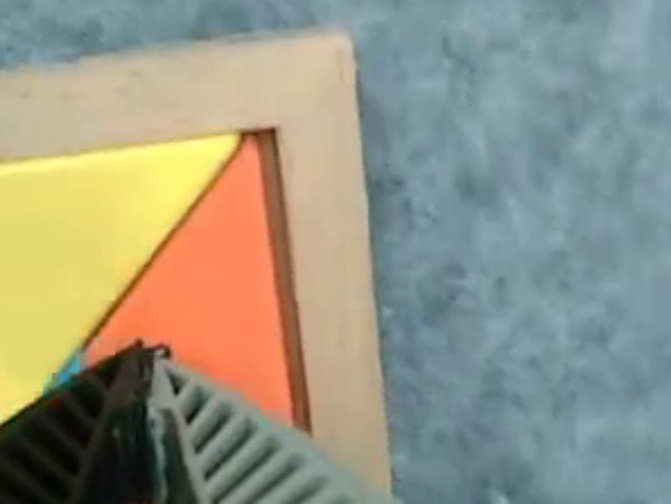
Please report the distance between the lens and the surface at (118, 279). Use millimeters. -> 123
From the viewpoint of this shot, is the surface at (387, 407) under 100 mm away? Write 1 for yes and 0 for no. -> 0
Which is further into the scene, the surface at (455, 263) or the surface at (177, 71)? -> surface at (455, 263)
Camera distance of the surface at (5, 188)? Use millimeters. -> 117
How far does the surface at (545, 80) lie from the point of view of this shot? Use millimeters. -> 131
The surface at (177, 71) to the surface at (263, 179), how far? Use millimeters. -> 17
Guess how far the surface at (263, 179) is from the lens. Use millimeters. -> 122
